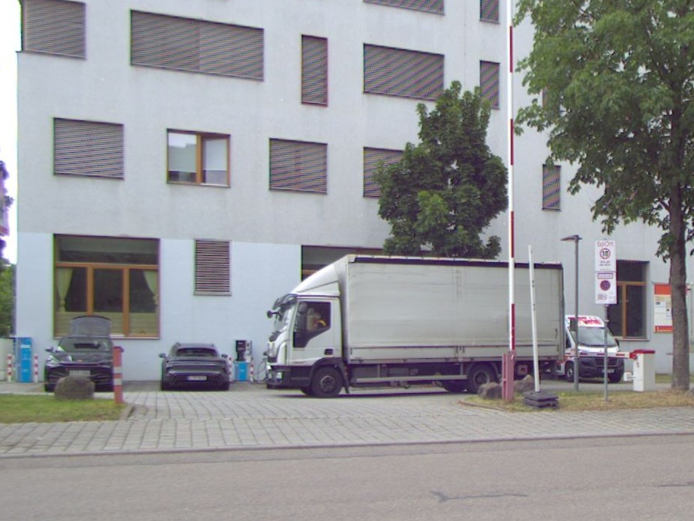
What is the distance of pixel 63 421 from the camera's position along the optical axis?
10.6 meters

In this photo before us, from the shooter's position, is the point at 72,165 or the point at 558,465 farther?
the point at 72,165

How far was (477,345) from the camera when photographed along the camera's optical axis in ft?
63.8

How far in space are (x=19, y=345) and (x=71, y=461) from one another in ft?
65.7

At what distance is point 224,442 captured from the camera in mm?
9176

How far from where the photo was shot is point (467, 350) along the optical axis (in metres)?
19.4

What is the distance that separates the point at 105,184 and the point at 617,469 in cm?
2364

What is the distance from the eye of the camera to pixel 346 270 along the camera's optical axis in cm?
1884

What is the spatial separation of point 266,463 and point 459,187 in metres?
19.1

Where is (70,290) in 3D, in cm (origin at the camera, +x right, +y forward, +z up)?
(-1167, 3393, -132)

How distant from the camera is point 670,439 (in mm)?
9285

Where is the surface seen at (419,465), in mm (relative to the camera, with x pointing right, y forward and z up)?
(751, 7519, -2030)

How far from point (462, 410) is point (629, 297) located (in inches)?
1043

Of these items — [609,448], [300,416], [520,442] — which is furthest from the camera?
[300,416]

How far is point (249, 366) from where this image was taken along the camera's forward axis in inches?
1090

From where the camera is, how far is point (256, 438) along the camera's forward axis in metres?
9.46

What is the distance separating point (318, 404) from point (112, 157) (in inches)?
703

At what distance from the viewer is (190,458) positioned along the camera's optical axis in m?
8.24

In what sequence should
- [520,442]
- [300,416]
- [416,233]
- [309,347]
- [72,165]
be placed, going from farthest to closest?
[72,165]
[416,233]
[309,347]
[300,416]
[520,442]

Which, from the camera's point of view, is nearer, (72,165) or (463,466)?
(463,466)

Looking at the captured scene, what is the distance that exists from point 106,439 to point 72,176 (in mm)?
19971

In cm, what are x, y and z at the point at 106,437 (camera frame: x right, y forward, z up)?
(-294, 954, -212)
